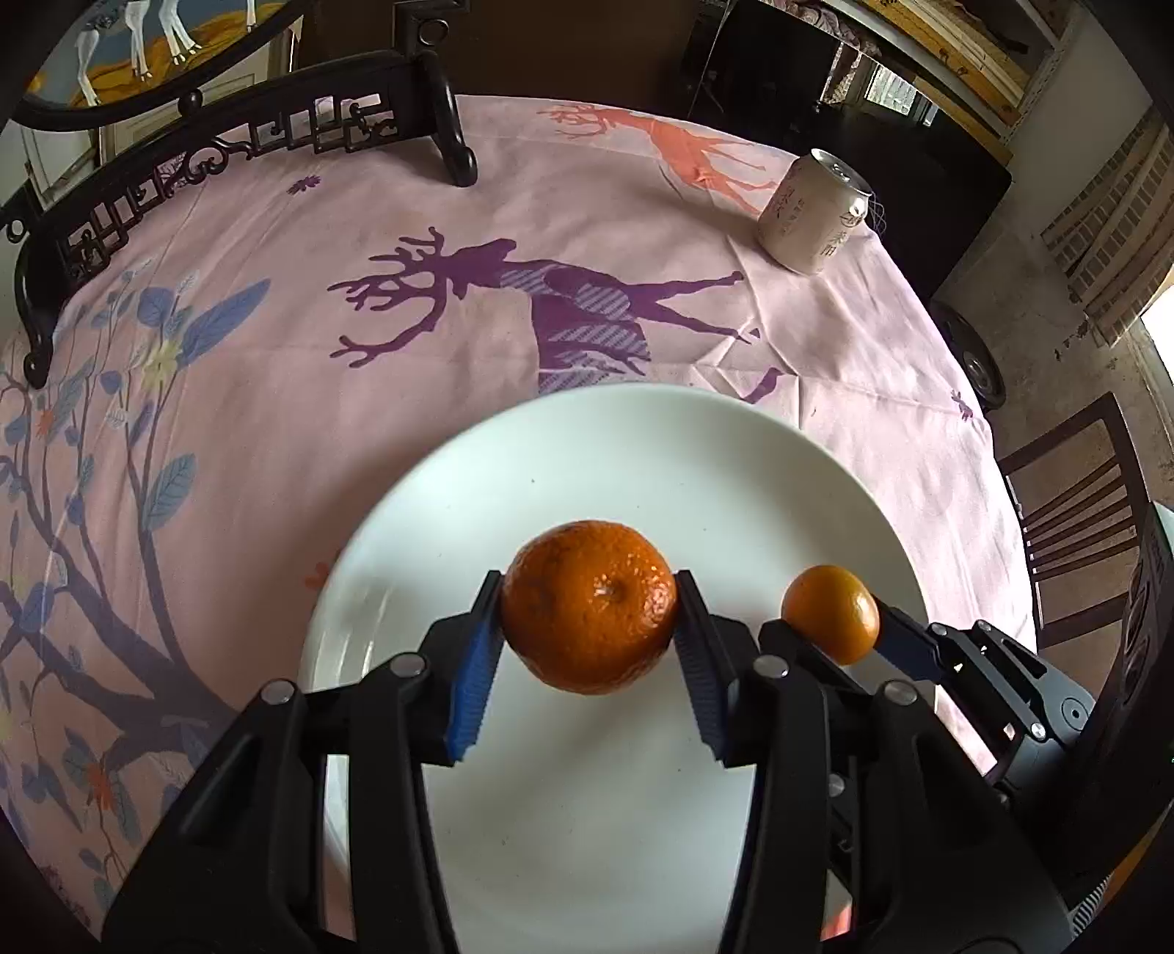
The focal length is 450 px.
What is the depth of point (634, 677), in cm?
10.2
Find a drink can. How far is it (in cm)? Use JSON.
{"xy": [821, 197], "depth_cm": 23.8}
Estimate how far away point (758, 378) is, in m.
0.223
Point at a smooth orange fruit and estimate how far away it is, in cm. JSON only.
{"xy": [588, 594], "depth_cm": 9.8}
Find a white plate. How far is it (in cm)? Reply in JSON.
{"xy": [588, 826], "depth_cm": 12.6}
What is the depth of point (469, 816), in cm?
11.8
